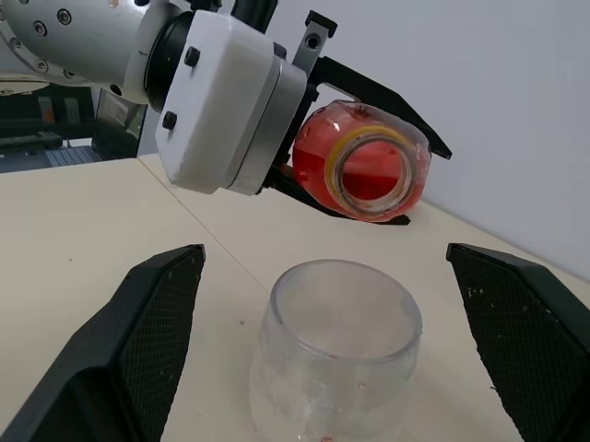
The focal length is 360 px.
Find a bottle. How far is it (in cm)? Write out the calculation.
Pixel: (361, 184)
Endpoints: (299, 134), (422, 189)
Apparent span = sqrt((422 - 299)^2 + (189 - 134)^2) = 135 px
Physical span ≈ 5.5 cm
Distance = focal length * physical span / apparent span = 360 * 5.5 / 135 = 14.7 cm
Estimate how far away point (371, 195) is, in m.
0.145
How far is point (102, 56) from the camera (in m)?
0.152
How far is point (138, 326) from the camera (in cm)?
6.3
